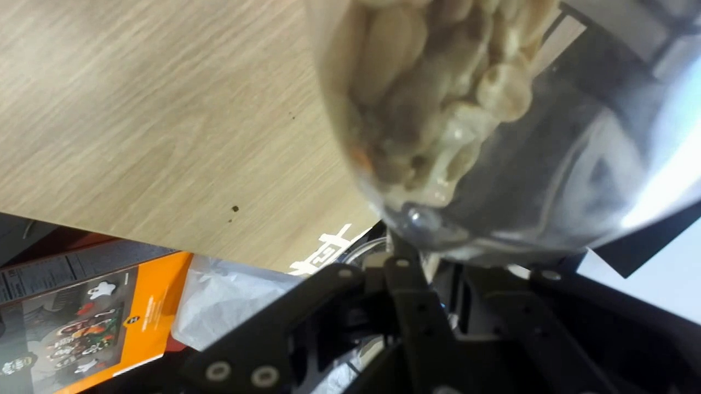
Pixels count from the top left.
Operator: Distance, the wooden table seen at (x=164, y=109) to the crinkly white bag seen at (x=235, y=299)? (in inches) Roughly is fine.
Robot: ~16 inches
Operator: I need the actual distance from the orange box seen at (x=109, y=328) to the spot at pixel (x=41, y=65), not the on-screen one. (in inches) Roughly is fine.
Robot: Somewhere around 18 inches.
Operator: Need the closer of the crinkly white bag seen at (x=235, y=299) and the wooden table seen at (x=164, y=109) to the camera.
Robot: The wooden table sits closer.
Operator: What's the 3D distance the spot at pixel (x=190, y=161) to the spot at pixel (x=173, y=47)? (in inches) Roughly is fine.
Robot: Best guess: 3 inches.
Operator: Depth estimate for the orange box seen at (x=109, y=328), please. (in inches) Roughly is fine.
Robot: The depth is 20 inches.
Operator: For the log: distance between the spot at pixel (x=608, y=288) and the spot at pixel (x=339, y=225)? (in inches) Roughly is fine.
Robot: Roughly 13 inches.
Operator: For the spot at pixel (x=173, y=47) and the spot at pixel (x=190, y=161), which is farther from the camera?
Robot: The spot at pixel (x=190, y=161) is further away.
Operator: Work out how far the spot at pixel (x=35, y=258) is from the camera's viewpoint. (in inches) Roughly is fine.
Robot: Looks like 16 inches.
